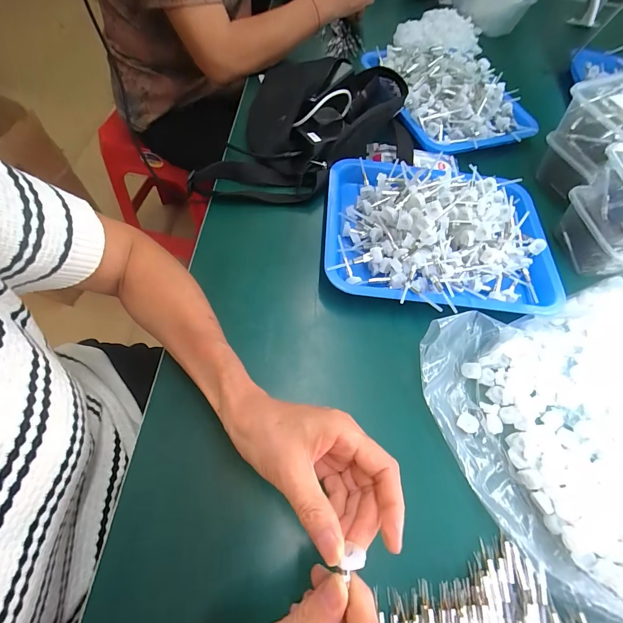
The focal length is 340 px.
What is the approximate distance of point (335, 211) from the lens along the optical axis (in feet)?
1.424

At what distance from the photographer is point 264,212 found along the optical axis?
45.3 centimetres

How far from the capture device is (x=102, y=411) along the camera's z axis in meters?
0.353

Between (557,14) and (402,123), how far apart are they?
0.815 m

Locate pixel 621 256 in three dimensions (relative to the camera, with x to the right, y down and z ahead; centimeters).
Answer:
(37.7, -6.7, 41.3)

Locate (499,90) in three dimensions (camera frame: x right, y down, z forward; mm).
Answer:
(304, -357, 549)

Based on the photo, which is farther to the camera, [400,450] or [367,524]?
[400,450]

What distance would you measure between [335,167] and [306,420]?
1.206ft

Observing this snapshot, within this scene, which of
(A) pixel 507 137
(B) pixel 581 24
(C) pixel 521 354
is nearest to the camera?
(C) pixel 521 354

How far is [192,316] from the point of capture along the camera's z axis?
0.963 ft

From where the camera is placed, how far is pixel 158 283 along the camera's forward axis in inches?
11.98

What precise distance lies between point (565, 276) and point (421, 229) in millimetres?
250

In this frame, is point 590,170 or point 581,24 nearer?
point 590,170

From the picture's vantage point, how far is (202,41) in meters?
0.586

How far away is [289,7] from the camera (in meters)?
0.574

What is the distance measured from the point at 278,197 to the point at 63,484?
383 mm

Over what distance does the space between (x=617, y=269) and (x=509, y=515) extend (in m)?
0.347

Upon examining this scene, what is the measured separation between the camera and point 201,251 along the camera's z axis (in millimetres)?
411

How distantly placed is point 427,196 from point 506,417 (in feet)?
0.841

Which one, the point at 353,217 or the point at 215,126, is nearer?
the point at 353,217

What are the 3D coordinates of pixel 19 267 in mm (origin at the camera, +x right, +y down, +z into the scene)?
(-203, -31, 236)

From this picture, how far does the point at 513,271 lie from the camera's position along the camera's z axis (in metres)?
0.428

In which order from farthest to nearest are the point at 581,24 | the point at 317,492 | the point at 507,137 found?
the point at 581,24, the point at 507,137, the point at 317,492
